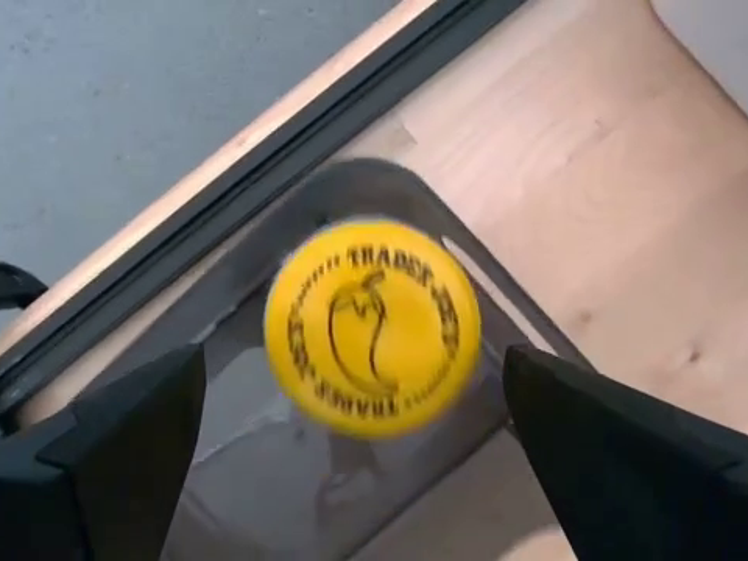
- Before I do anything, I need to know how wide the yellow-lidded jar is. Use centimetres.
= 4.7
- Along the viewing direction, how far away is the yellow-lidded jar (centimetres)?
= 10.8
